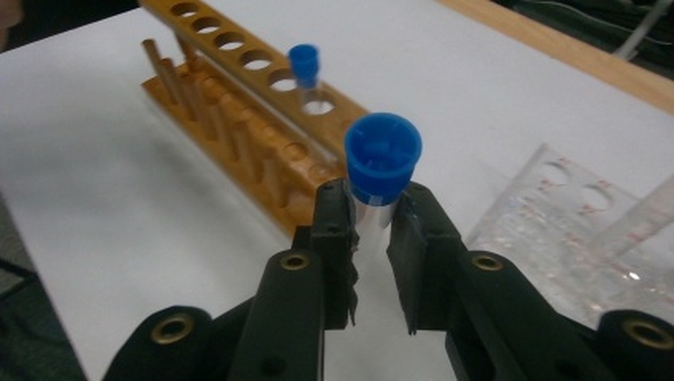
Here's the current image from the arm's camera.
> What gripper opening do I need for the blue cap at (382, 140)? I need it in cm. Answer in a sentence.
In reality, the blue cap at (382, 140) is 1.4 cm wide.
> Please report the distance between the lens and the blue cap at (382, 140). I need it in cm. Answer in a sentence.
In this image, the depth of the blue cap at (382, 140) is roughly 7.3 cm.
